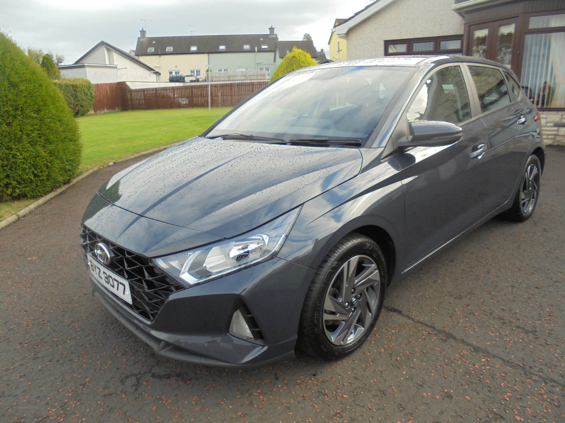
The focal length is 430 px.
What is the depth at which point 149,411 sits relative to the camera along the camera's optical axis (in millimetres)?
2133

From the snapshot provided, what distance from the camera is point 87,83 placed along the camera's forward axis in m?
25.6

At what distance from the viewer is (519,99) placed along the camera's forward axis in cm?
425

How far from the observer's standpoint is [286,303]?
204 centimetres

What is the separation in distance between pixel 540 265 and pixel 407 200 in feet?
5.84

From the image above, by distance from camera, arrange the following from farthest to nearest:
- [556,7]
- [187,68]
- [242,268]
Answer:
[187,68] > [556,7] > [242,268]

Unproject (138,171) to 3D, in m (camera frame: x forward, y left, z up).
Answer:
(2.94, 0.99, 0.28)

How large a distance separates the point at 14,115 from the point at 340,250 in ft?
18.4

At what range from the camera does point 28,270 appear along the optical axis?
155 inches

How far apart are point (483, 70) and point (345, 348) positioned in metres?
2.85

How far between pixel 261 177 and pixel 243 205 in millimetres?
309

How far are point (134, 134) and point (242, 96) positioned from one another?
1850 cm

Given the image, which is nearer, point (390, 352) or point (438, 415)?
point (438, 415)

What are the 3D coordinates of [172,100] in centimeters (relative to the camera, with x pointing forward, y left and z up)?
(3188, 821, 827)

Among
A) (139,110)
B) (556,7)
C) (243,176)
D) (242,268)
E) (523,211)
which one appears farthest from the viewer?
(139,110)

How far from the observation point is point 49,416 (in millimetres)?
2133

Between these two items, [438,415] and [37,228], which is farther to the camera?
[37,228]

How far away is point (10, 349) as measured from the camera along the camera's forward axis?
2.71 m

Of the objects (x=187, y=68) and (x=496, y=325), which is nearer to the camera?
(x=496, y=325)

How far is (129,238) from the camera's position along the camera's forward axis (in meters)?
2.12

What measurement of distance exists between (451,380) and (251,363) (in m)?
1.09

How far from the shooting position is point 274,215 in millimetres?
2061

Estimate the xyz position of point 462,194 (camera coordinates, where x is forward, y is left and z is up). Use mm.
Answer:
(3176, -1333, 123)
